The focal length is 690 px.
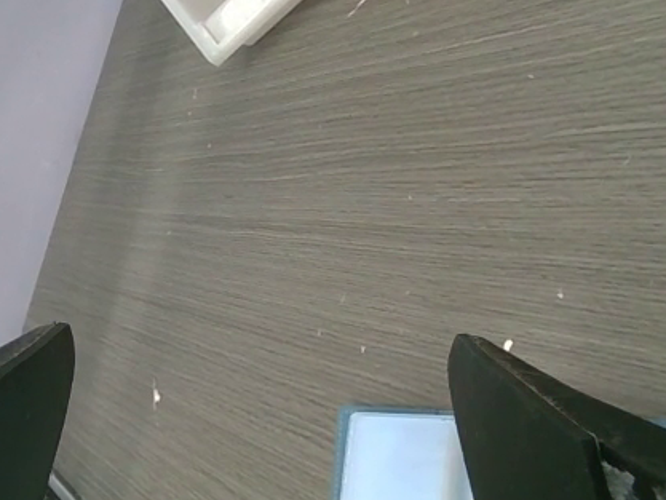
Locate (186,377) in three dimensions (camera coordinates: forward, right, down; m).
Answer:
(0.452, -0.099, 0.085)

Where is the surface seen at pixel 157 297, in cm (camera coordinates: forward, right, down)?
(51.0, -13.3, 3.6)

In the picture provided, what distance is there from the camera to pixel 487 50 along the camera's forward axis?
1.110 feet

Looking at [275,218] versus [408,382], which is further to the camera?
[275,218]

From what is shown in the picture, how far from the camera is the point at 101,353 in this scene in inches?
21.83

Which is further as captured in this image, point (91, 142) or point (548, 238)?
point (91, 142)

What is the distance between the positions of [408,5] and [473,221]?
14.6 centimetres

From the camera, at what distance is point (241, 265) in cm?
44.0

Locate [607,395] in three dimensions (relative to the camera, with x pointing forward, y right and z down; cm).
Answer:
(25.1, 9.6, 5.1)

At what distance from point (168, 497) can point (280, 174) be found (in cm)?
21.7

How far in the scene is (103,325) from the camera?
569mm

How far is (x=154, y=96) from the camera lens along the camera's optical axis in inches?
24.42

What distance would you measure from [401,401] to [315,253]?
0.11m

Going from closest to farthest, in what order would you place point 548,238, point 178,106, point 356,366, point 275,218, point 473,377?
point 473,377, point 548,238, point 356,366, point 275,218, point 178,106

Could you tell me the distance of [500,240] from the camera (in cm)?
30.2

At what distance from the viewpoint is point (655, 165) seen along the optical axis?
0.862ft

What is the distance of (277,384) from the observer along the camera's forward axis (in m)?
0.38

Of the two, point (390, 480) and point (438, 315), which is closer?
point (390, 480)

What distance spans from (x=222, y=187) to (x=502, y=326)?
0.26 metres

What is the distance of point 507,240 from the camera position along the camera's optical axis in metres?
0.30

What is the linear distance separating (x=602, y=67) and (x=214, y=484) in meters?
0.30

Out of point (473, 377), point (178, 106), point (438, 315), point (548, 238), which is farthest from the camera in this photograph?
point (178, 106)

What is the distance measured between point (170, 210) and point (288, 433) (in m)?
0.24
